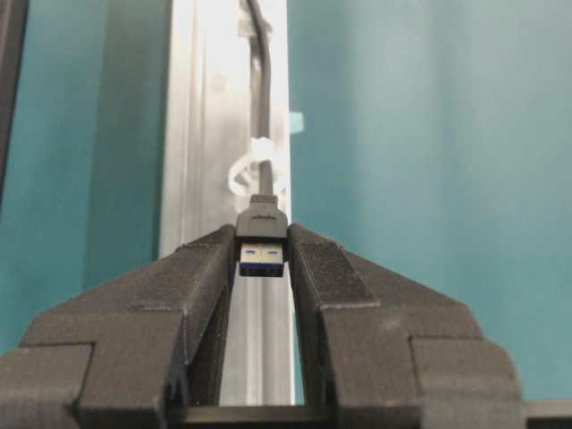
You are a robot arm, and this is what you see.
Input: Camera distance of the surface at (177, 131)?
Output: In camera coordinates, the surface at (177, 131) has a depth of 284 mm.
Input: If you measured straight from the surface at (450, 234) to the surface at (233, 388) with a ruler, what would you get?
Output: From the surface at (450, 234) to the surface at (233, 388) it is 131 mm.
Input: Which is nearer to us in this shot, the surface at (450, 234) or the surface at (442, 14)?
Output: Of the surface at (450, 234) and the surface at (442, 14), the one in front from the camera's view is the surface at (450, 234).
